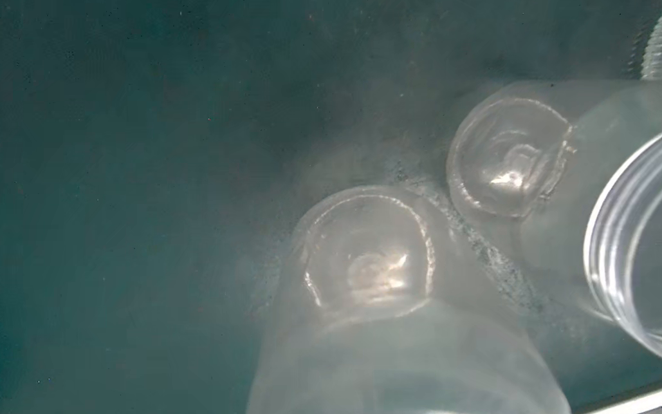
Need depth of the surface at [234, 183] from the camera. Round it. 23 centimeters.
Need depth of the surface at [364, 80] from the camera. Round it. 23 centimeters.
Need depth of the surface at [184, 36] from the camera. Round it. 21 centimeters.
Need depth of the surface at [641, 404] from the camera. Round it. 28 centimeters.
Need depth of the surface at [184, 135] from the camera. Round it. 22 centimeters.
Need depth of the surface at [91, 349] from the camera. Round it. 25 centimeters.
Tell me how far into the scene the surface at [273, 42] sits, measured from the camera. Round it. 22 centimeters.
